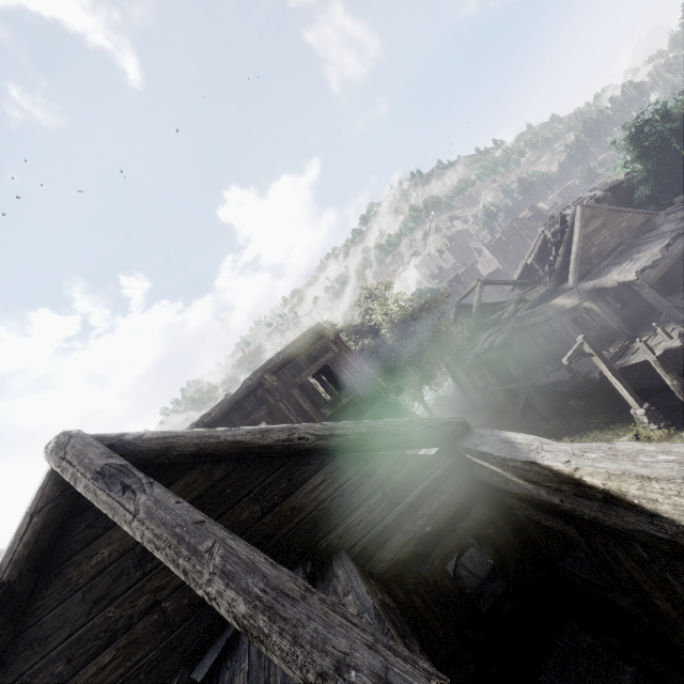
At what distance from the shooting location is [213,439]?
4.40 meters

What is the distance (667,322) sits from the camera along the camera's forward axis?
14.9m

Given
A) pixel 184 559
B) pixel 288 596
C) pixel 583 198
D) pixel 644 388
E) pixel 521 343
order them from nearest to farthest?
1. pixel 288 596
2. pixel 184 559
3. pixel 644 388
4. pixel 521 343
5. pixel 583 198

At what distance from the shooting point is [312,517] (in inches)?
179

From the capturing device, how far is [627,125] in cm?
2477

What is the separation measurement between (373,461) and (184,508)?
8.62ft

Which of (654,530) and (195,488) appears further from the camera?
(195,488)

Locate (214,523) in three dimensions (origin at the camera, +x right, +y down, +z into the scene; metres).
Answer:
(-1.05, 1.49, 2.81)

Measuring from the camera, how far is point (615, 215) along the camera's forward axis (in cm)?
1866

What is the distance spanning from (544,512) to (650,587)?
1.05m

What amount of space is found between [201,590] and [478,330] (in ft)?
92.9

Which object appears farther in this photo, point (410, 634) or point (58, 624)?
point (58, 624)

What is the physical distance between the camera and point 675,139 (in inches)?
978

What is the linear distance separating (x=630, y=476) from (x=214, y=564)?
3150 millimetres

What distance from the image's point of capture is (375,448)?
481 centimetres

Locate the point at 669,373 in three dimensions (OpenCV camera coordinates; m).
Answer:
(12.38, 1.19, 12.93)

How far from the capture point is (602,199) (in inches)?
1056

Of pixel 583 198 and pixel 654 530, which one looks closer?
pixel 654 530

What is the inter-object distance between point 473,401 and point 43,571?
2924 cm

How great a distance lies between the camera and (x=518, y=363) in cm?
2244

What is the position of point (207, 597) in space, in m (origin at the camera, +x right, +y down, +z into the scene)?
(-0.94, 1.80, 2.40)

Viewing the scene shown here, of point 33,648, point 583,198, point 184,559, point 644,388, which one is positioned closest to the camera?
point 184,559

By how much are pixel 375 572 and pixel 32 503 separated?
4.19 m
